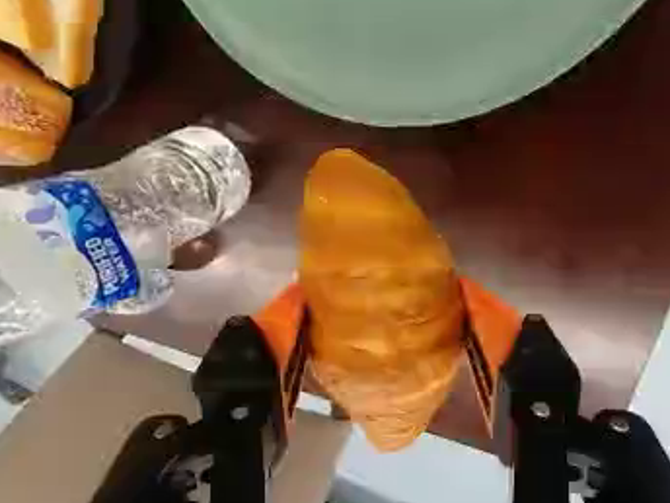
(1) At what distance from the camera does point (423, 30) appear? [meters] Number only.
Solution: 0.201
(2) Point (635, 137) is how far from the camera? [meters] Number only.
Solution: 0.194
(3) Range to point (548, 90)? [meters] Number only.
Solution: 0.200
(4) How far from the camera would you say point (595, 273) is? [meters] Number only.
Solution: 0.236
